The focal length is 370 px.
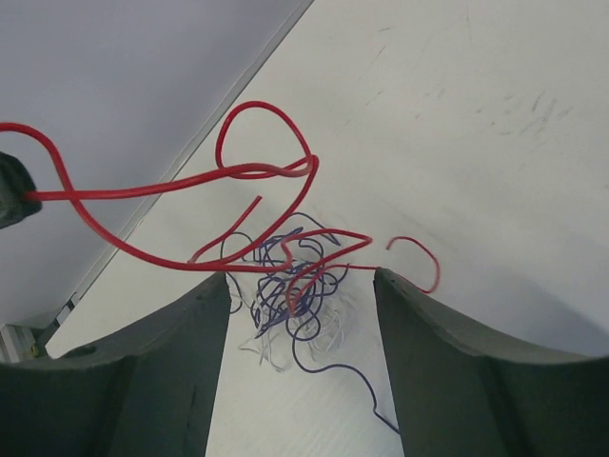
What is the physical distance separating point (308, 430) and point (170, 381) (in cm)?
22.4

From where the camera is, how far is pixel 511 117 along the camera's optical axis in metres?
0.281

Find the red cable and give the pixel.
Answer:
(272, 171)

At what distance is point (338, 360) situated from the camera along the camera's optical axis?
28.1 centimetres

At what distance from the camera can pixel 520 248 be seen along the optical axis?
0.253 meters

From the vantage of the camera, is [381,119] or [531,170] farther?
[381,119]

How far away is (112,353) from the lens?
0.070m

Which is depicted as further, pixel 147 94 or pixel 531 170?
pixel 147 94

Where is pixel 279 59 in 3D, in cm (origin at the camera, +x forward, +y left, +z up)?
(40.2, 2.9, 18.9)

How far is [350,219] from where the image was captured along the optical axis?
31.1 centimetres

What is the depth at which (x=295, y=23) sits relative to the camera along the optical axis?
0.424m

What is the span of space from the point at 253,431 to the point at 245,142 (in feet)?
0.883

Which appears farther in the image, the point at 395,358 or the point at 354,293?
the point at 354,293

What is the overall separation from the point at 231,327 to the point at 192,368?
0.235m

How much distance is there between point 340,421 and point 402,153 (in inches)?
8.44

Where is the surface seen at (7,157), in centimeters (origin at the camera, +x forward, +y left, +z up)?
(7.5, 6.1, 1.6)

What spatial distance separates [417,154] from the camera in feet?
0.997

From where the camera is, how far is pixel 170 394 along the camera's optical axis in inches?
3.30
